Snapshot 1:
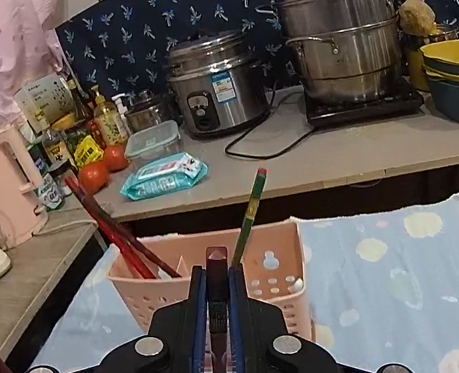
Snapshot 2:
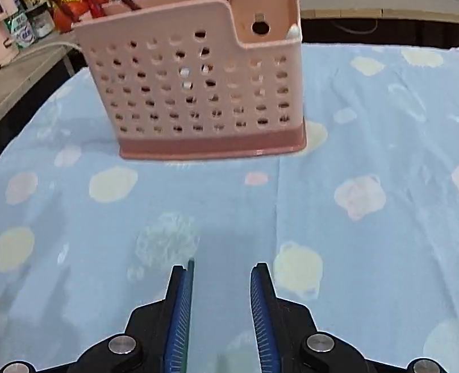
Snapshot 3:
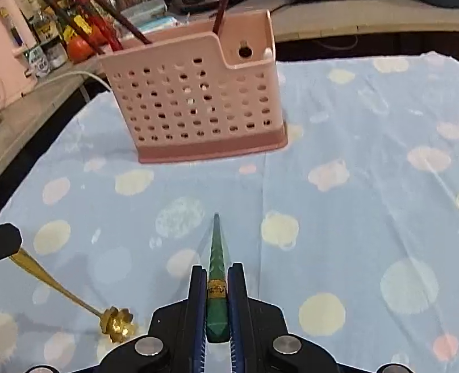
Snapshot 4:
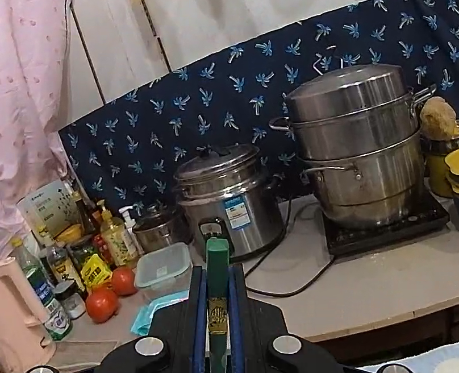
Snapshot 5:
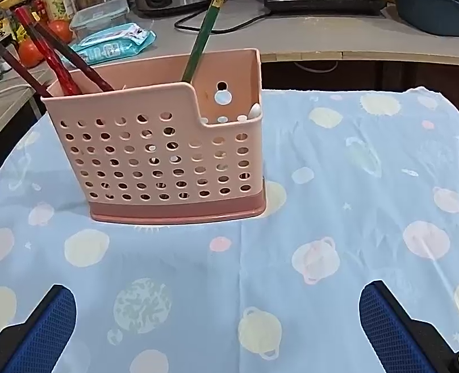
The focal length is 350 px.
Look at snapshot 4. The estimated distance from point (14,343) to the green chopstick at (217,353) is 69.4cm.
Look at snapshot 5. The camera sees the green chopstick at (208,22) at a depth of 25.7cm.
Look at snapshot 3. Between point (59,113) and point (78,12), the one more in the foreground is point (59,113).
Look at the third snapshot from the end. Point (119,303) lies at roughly 28.2cm from the camera.
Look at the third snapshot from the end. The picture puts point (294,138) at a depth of 39.9cm.
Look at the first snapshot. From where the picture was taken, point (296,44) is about 73.7cm away.
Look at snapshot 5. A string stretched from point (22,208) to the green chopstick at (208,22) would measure 30.4cm.
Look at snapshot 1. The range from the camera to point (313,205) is 67.1cm.
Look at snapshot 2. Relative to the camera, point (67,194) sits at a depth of 31.8cm.
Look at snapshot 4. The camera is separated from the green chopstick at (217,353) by 11.1cm.
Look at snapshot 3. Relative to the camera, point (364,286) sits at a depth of 24.2cm.
